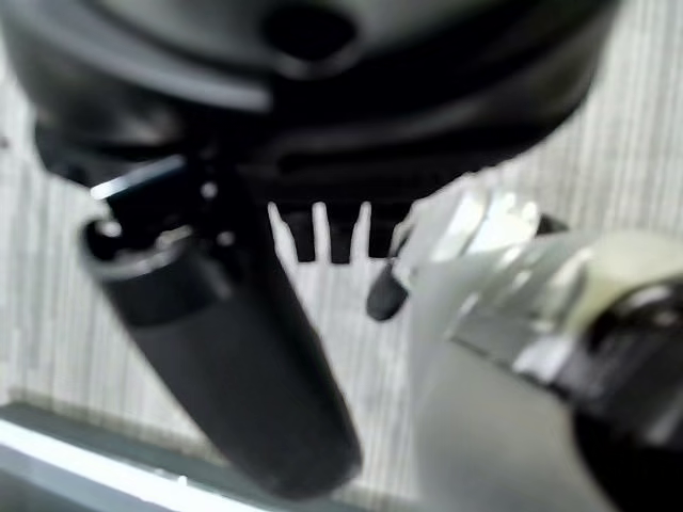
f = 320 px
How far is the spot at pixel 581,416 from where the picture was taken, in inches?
I'd estimate 4.8 inches.
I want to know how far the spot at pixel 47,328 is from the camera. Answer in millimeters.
672 millimeters.
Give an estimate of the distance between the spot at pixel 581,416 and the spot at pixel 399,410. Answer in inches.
Somewhere around 21.4 inches.
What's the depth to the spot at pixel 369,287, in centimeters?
60.8 centimeters.
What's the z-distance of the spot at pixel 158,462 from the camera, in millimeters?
Estimated at 609 millimeters.
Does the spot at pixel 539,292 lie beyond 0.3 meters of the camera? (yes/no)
no
